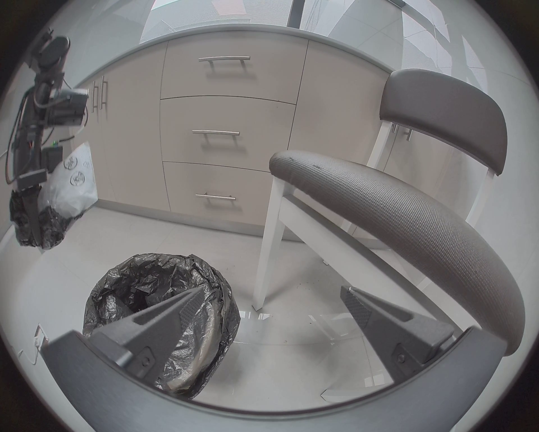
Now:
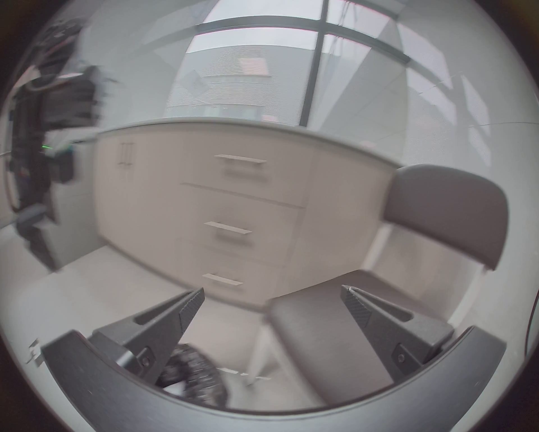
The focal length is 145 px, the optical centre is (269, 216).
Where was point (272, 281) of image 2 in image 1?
[269, 192]
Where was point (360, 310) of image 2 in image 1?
on the gripper
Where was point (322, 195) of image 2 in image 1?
[315, 89]
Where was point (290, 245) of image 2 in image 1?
[285, 146]
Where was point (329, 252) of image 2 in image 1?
[327, 154]
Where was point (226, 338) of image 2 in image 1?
[226, 264]
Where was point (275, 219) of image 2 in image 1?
[267, 117]
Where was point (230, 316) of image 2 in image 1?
[228, 243]
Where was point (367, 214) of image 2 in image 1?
[364, 113]
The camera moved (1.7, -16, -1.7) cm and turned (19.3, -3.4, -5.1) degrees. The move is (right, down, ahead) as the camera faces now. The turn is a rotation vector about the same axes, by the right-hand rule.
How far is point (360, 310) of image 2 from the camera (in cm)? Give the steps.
Same point in image 1: it moves with the camera, so can't triangulate
Estimated depth ≈ 6.5 cm
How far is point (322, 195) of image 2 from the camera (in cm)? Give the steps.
Same point in image 1: (315, 89)
Lens distortion: too large to triangulate
Estimated depth ≈ 43.7 cm
